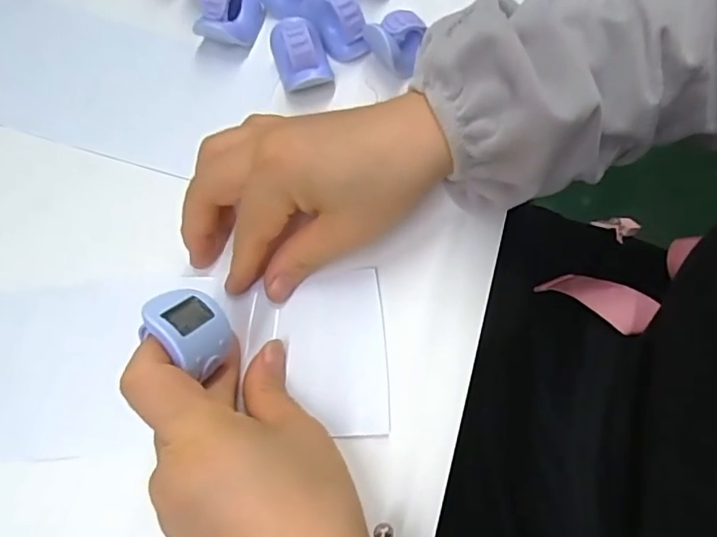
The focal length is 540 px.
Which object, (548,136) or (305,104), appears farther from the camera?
(305,104)

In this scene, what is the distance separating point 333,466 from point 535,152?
0.161m

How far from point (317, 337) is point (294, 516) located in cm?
10.1

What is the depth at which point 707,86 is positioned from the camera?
26.0cm

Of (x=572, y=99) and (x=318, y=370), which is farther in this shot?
(x=318, y=370)

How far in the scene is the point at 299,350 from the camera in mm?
280

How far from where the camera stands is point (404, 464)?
252 millimetres

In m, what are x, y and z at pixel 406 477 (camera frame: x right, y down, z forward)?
(0.023, 0.100, 0.250)

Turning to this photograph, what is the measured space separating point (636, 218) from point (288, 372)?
38.5 centimetres

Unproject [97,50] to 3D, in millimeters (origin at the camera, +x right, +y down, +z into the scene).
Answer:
(-150, -127, 348)

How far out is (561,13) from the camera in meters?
0.259

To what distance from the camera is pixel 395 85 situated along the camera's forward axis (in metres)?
0.336

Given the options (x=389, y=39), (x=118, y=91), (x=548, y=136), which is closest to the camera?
(x=548, y=136)

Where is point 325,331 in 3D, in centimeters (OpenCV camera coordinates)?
(-1.6, 3.3, 28.3)

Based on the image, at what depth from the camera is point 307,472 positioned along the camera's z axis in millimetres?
209

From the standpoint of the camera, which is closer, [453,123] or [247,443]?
[247,443]

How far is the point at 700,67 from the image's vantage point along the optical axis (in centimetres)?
25.1

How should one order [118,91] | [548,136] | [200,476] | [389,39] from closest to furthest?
1. [200,476]
2. [548,136]
3. [389,39]
4. [118,91]

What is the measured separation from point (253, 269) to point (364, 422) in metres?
0.094

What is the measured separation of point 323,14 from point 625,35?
17.4 centimetres

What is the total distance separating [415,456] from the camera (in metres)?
0.253

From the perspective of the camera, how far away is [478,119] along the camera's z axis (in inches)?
9.55

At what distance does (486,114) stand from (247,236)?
0.124 meters
